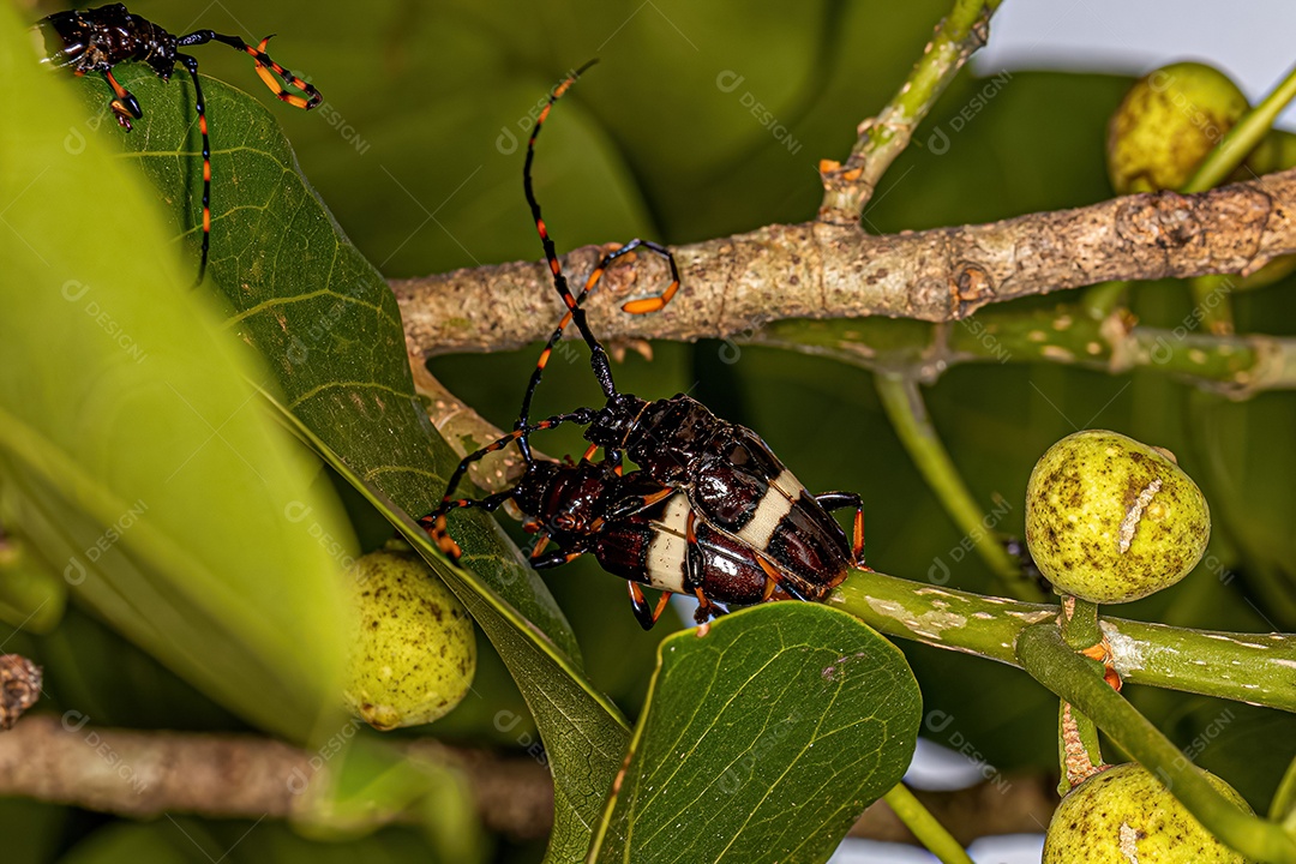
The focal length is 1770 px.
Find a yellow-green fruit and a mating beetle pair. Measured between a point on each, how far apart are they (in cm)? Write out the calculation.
Yellow-green fruit: pixel (407, 645), depth ≈ 11.7 cm
Mating beetle pair: pixel (673, 491), depth ≈ 12.7 cm
Offset in the image plane ≈ 2.0 cm
Depth offset = 12.7 − 11.7 = 1.0 cm
Straight-line distance = √(offset in the image plane² + depth offset²) = √(2.0² + 1.0²) = 2.2 cm
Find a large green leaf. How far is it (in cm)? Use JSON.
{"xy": [369, 405], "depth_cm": 10.8}
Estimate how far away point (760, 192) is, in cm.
16.2
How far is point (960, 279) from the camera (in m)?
0.126
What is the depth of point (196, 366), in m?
0.082
